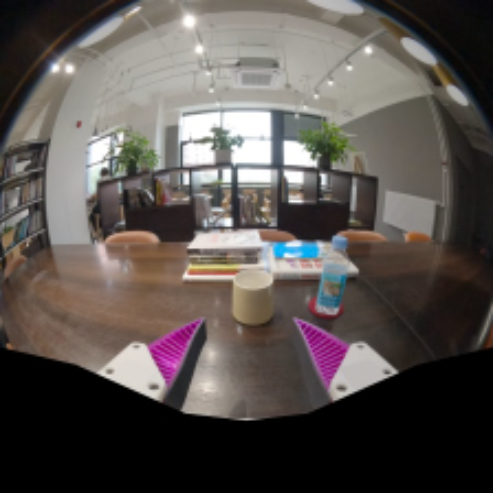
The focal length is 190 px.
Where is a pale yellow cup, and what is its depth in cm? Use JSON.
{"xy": [252, 289], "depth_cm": 34.6}
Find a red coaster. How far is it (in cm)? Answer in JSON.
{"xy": [311, 304], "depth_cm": 42.4}
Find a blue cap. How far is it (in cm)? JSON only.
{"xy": [337, 243], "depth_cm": 34.3}
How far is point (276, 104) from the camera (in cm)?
459.3
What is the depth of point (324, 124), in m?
1.463
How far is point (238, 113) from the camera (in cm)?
508.1
